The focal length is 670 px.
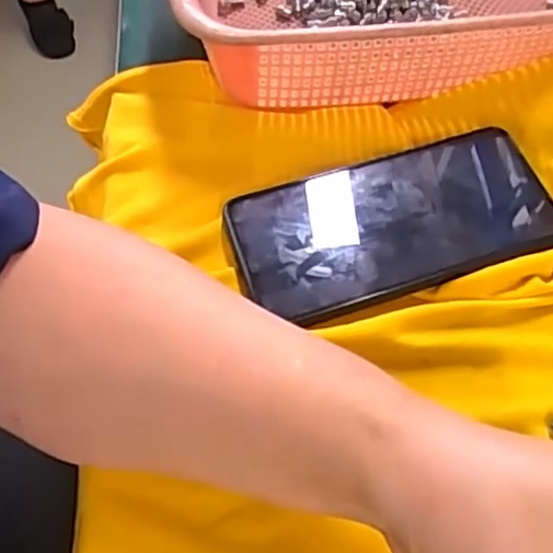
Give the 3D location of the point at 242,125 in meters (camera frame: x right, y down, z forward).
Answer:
(-0.020, -0.088, 0.384)

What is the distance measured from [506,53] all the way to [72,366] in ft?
0.931

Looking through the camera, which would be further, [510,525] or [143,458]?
[143,458]

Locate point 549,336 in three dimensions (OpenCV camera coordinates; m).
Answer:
(0.130, 0.028, 0.320)

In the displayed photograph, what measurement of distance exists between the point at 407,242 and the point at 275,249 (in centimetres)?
6.6

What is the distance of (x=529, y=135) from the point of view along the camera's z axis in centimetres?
35.5

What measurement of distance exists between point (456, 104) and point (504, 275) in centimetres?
11.6

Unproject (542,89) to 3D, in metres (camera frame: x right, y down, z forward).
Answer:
(0.146, -0.102, 0.357)

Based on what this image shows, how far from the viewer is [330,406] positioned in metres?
0.209

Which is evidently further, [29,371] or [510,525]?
[29,371]

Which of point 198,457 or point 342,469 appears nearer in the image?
point 342,469

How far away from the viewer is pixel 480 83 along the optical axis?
374mm

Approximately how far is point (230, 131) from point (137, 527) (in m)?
0.214

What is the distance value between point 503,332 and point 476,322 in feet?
0.042

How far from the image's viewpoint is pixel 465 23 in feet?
1.082

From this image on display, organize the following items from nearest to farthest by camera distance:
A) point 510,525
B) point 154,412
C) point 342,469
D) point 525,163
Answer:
point 510,525 < point 342,469 < point 154,412 < point 525,163

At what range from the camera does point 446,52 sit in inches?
14.00

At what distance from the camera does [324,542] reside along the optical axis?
26.5cm

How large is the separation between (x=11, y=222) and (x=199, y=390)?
0.326ft

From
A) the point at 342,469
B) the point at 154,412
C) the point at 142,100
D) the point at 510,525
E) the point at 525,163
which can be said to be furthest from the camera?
the point at 142,100

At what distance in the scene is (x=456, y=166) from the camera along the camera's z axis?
0.349 meters

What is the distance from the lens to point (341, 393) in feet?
0.693

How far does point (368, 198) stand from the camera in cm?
34.1
